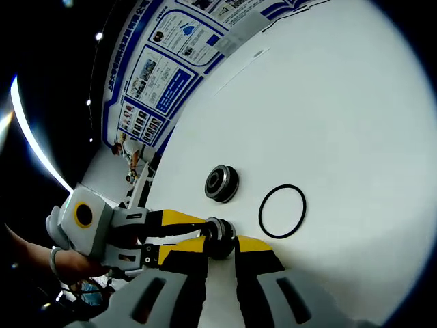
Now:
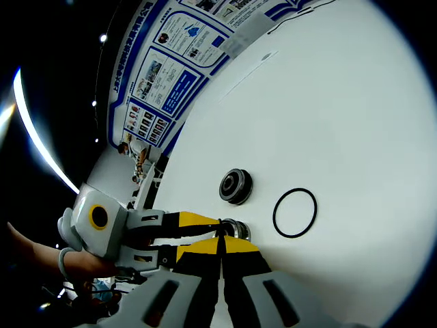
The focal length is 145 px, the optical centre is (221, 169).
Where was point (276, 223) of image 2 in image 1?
[262, 222]
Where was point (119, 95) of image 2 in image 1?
[113, 94]
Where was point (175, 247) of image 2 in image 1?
[158, 246]
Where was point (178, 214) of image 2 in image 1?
[161, 212]
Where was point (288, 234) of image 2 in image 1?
[275, 234]
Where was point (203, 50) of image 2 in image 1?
[197, 48]
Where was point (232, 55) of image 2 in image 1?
[226, 53]
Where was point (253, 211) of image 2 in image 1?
[239, 209]
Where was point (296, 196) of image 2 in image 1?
[284, 193]
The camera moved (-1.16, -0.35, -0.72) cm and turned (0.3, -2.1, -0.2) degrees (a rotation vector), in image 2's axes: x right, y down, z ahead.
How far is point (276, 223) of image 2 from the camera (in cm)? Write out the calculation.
Same point in image 1: (262, 222)
Lens distortion: too large to triangulate
Depth ~ 11.9 cm
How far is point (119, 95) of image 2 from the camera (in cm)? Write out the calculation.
Same point in image 1: (113, 94)
Lens distortion: too large to triangulate
Depth ~ 219.4 cm
